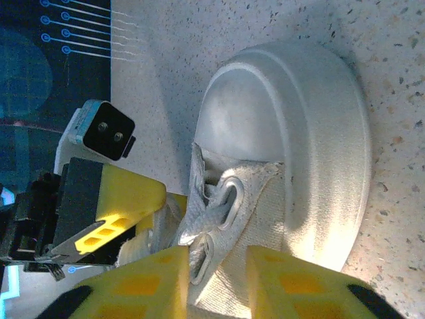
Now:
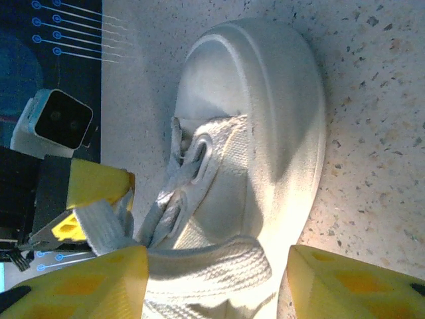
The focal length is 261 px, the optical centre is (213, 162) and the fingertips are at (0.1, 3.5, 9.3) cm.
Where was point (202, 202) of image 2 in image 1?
[231, 252]
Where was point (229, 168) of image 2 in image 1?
[263, 218]
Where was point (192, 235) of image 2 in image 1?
[219, 287]
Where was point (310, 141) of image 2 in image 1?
[354, 186]
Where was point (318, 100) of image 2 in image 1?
[363, 139]
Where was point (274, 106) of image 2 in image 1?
[316, 152]
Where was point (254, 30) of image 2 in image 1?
[292, 61]
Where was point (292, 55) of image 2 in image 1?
[335, 90]
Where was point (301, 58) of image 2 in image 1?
[345, 90]
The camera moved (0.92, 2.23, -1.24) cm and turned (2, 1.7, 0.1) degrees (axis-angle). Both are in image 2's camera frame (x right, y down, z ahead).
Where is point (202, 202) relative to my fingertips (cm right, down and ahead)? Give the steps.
In image 1: (231, 252)
Lens distortion: small
Corrected for the turn = (231, 252) rotated by (-2, -1.7, -0.1) degrees = (224, 262)
Disparity in y = 262 - 202 = 60 px
Pixels from centre = 262 - 162 = 100 px
Depth = (focal length · move down - pixels from centre · move ahead) / disparity = (261 · 2.23 - 100 · (-1.24)) / 60 = (582.03 - (-124)) / 60 = 706.03 / 60 = 11.8 cm
Right of the camera = (x - centre x) · depth / focal length = (202 - 213) · 11.8 / 261 = -0.5 cm
Down from the camera = (y - centre y) · depth / focal length = (202 - 162) · 11.8 / 261 = 1.8 cm
From the fingertips = (right, down, depth) - fingertips = (-0.5, 1.8, 11.8) - (0.1, 3.5, 9.3) = (-0.6, -1.7, 2.5) cm
Is that point where the fingertips would close? no
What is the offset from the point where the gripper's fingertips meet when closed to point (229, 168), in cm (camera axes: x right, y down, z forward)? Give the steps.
In image 1: (263, 218)
Lens distortion: small
Corrected for the turn = (263, 218) rotated by (-2, -1.7, -0.1) degrees = (255, 227)
Disparity in y = 227 - 168 = 59 px
Pixels from centre = 227 - 162 = 65 px
Depth = (focal length · move down - pixels from centre · move ahead) / disparity = (261 · 2.23 - 65 · (-1.24)) / 59 = (582.03 - (-80.6)) / 59 = 662.63 / 59 = 11.2 cm
Right of the camera = (x - centre x) · depth / focal length = (229 - 213) · 11.2 / 261 = 0.7 cm
Down from the camera = (y - centre y) · depth / focal length = (168 - 162) · 11.2 / 261 = 0.3 cm
From the fingertips = (right, down, depth) - fingertips = (0.7, 0.3, 11.2) - (0.1, 3.5, 9.3) = (0.6, -3.2, 1.9) cm
Is that point where the fingertips would close? no
